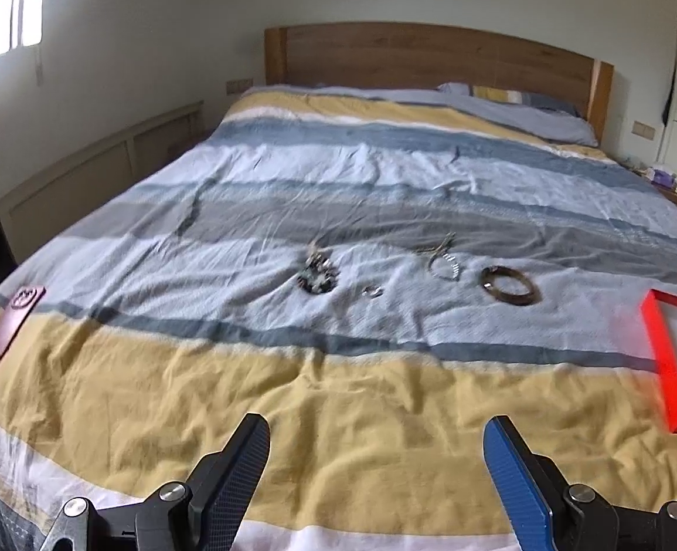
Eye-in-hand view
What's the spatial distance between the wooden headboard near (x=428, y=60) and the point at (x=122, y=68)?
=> That's roughly 144 centimeters.
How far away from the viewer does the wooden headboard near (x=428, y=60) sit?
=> I'd estimate 155 centimeters.
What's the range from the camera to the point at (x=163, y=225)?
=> Looks like 58 centimeters.
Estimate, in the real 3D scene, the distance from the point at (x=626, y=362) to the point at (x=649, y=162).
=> Estimated: 214 centimeters.
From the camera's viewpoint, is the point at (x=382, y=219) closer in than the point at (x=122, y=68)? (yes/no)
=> Yes.
